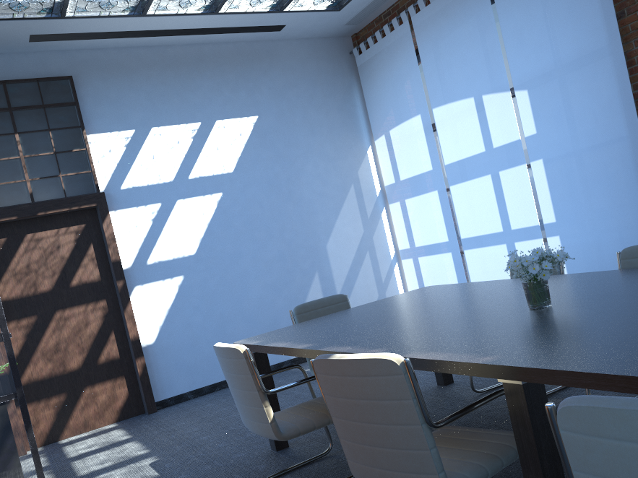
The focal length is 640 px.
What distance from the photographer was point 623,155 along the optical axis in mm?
5375

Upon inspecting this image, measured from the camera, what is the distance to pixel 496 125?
6578mm

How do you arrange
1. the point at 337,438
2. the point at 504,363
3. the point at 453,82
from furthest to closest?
the point at 453,82, the point at 337,438, the point at 504,363

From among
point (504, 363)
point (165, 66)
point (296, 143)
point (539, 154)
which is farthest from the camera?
point (296, 143)

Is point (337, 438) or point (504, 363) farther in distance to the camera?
point (337, 438)

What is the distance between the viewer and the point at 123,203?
708 cm

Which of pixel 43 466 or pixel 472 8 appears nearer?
pixel 43 466

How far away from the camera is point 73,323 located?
22.1ft

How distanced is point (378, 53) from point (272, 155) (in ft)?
6.06

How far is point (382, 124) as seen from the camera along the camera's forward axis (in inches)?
327

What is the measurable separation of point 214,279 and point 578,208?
158 inches

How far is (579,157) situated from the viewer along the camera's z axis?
5757 mm

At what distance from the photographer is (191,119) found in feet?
24.7

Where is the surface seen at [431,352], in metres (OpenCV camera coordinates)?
(0.47, 0.47, 2.62)

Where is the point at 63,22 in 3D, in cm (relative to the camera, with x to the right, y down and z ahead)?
(-245, -208, 632)

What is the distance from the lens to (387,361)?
2201mm

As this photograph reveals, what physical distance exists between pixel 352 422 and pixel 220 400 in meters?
4.54

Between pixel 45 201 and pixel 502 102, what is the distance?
475cm

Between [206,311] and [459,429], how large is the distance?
492 cm

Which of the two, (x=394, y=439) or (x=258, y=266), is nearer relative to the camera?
(x=394, y=439)

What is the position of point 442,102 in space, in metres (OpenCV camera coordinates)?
(1.39, -1.53, 7.23)

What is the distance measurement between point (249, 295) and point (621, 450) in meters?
6.55

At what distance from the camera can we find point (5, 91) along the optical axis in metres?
6.62
